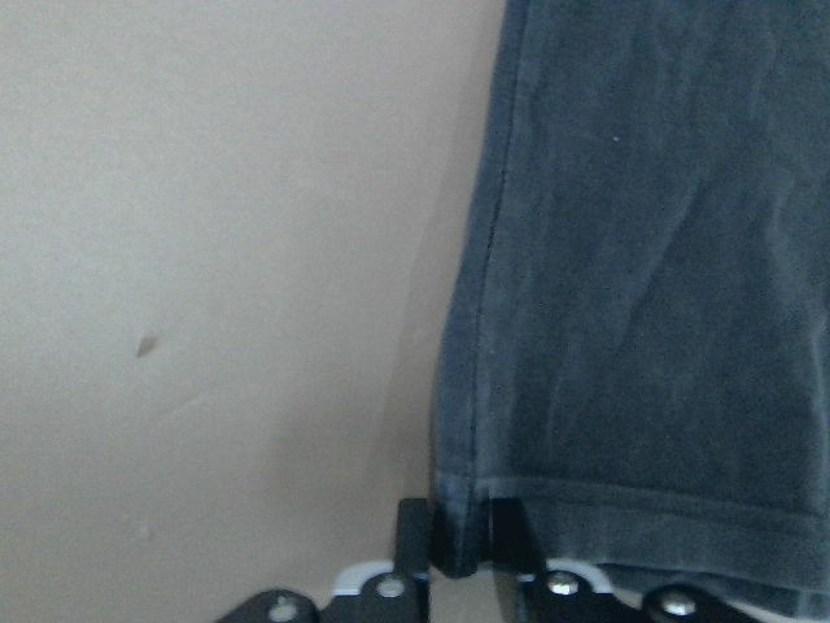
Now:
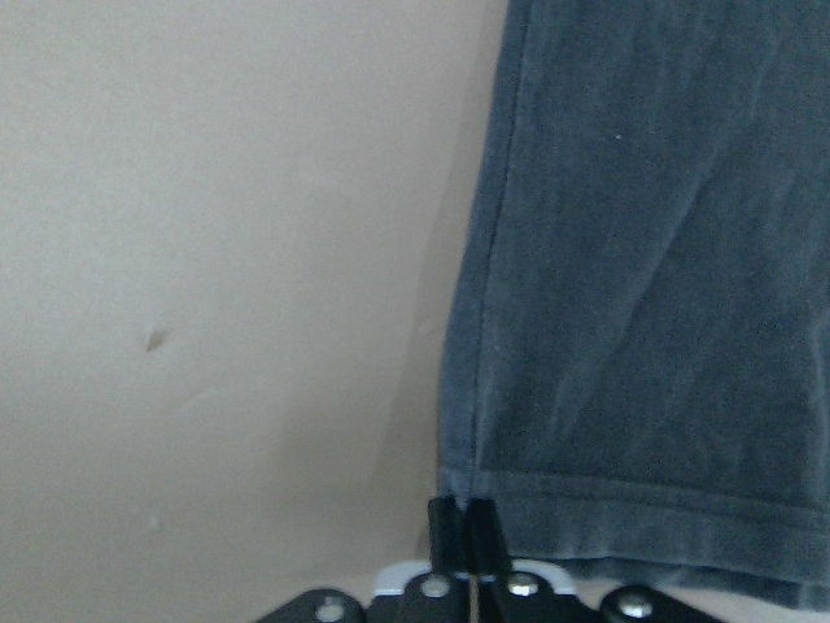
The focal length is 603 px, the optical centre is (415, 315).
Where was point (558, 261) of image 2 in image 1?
[552, 265]
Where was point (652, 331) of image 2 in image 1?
[646, 335]
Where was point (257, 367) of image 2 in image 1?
[249, 372]
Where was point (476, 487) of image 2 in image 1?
[475, 490]
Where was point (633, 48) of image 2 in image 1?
[629, 51]
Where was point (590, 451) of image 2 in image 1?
[583, 455]
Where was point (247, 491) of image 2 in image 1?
[238, 497]
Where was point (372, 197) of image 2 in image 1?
[366, 201]
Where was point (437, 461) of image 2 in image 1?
[430, 466]
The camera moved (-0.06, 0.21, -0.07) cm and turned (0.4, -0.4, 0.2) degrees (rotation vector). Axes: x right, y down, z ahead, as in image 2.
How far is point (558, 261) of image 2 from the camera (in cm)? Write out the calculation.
In image 1: (552, 265)
Lens distortion: small
Without the rotation = (552, 265) rotated by (-0.4, 0.4, -0.2) degrees = (556, 269)
Disparity in y = 269 - 261 = 8 px, too small to triangulate
Depth ≈ 16.1 cm
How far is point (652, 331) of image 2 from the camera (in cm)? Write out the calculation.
In image 1: (646, 335)
Lens distortion: small
Without the rotation = (646, 335) rotated by (-0.4, 0.4, -0.2) degrees = (651, 338)
Disparity in y = 338 - 331 = 7 px, too small to triangulate
Depth ≈ 16.6 cm
